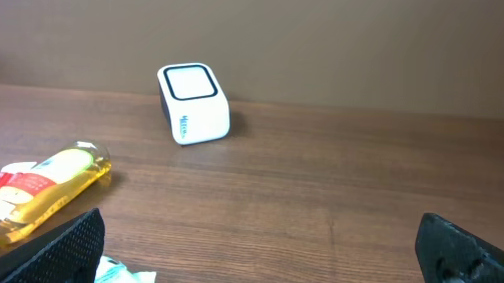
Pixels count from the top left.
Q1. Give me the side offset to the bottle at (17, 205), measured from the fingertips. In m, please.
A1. About 0.226 m to the left.

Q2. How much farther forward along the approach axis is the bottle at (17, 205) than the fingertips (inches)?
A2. Approx. 6.3 in.

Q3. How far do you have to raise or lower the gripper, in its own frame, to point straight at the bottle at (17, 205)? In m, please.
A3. The gripper should go 0.133 m down.

